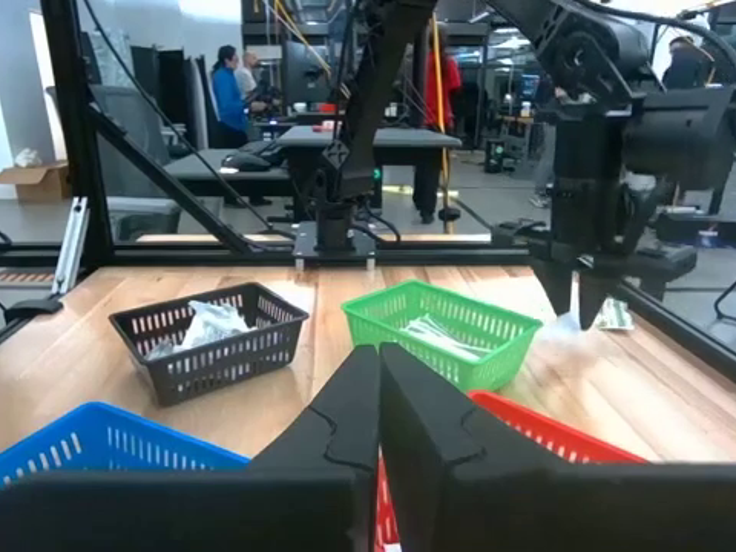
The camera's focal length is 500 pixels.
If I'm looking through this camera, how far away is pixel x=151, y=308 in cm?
47 centimeters or so.

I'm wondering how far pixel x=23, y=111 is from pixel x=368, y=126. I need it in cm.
Approximately 413 centimeters.

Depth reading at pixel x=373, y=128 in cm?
Estimated at 68 centimeters.

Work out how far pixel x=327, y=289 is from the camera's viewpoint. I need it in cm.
I'd estimate 68 centimeters.

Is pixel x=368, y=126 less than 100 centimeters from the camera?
yes

